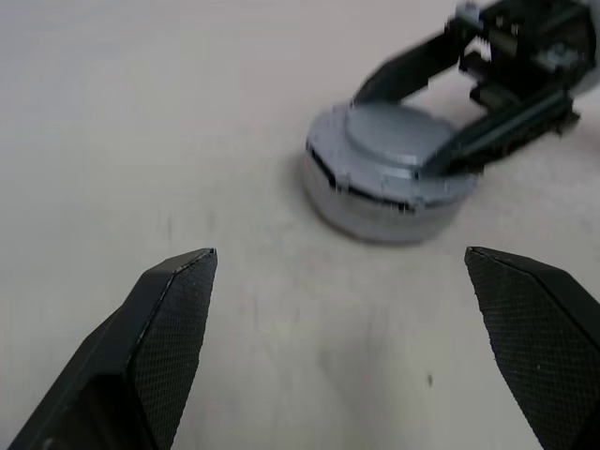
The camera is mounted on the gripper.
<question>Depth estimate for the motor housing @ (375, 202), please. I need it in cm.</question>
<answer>16.8 centimeters</answer>
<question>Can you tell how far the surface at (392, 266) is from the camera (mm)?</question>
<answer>184 millimeters</answer>
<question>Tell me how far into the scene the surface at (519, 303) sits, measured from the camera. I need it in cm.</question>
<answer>7.7 centimeters</answer>
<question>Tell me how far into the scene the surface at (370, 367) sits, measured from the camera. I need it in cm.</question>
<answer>14.7 centimeters</answer>
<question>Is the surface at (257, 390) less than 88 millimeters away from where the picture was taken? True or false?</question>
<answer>False</answer>
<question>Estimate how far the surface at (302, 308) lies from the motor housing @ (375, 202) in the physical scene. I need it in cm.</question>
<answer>5.8 centimeters</answer>
